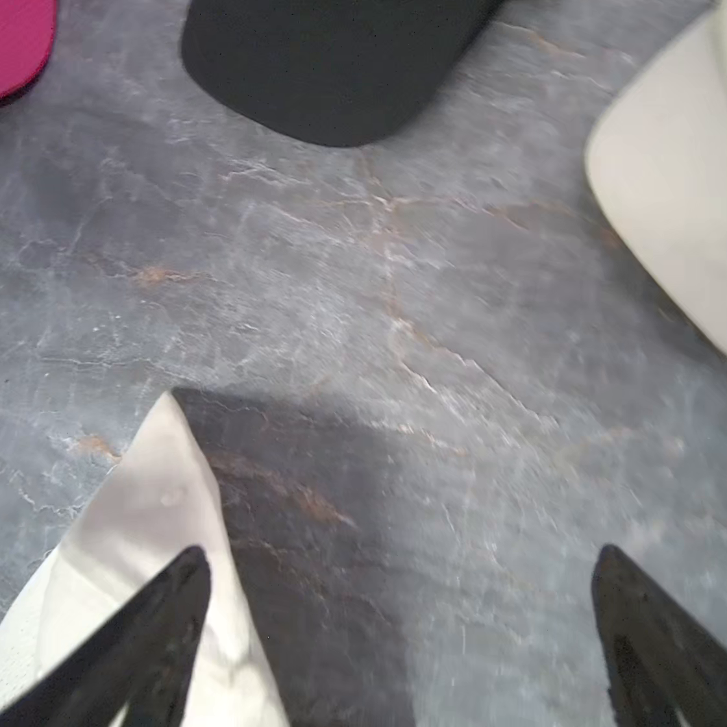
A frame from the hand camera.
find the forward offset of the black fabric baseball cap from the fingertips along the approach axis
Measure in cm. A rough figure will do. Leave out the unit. 23
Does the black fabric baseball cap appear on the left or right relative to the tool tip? left
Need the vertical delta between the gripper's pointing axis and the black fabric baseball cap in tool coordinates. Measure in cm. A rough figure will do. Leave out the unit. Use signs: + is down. -11
